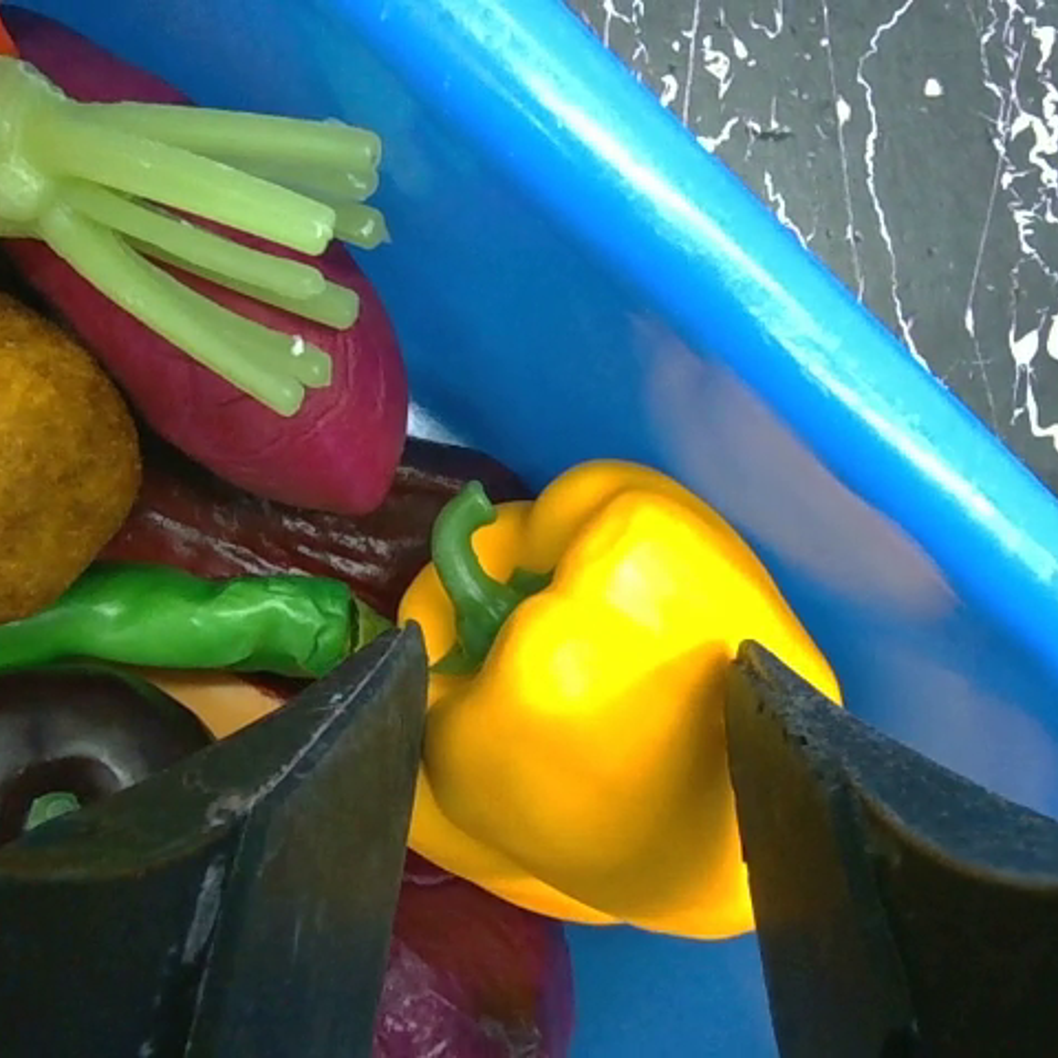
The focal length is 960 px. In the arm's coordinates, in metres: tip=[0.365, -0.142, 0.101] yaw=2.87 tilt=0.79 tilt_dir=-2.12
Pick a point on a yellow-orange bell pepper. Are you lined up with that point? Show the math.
Yellow-orange bell pepper: pixel (591, 611)
Going straight down, the gripper lands at: (572, 658)
Gap right in the picture ≈ 0.000 m
Gap up in the picture ≈ 0.009 m
Picture right, in the arm's axes = (cos(yaw), sin(yaw)) = (cos(2.87), sin(2.87)) = (-0.963, 0.268)
Picture up, in the arm's axes = (-sin(yaw), cos(yaw)) = (-0.268, -0.963)
Move = gap right × picture right + gap up × picture up = 0.000 × (-0.963, 0.268) + 0.009 × (-0.268, -0.963) = (-0.002, -0.009) m
New position = tip + move = (0.365, -0.142) + (-0.002, -0.009) = (0.363, -0.151) m
Length of the move = √((-0.002)² + (-0.009)²) = 0.009 m
Lined up (within 0.02 m)? 0.009 < 0.02, so yes
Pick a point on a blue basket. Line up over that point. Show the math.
Blue basket: pixel (624, 320)
Going straight down, the gripper lands at: (572, 658)
Gap right in the picture ≈ 0.003 m
Gap up in the picture ≈ 0.050 m
Picture right, in the arm's axes = (cos(yaw), sin(yaw)) = (cos(2.87), sin(2.87)) = (-0.963, 0.268)
Picture up, in the arm's axes = (-sin(yaw), cos(yaw)) = (-0.268, -0.963)
Move = gap right × picture right + gap up × picture up = 0.003 × (-0.963, 0.268) + 0.050 × (-0.268, -0.963) = (-0.016, -0.047) m
New position = tip + move = (0.365, -0.142) + (-0.016, -0.047) = (0.349, -0.189) m
Length of the move = √((-0.016)² + (-0.047)²) = 0.050 m
Lined up already (within 0.02 m)? 0.050 ≥ 0.02, so no
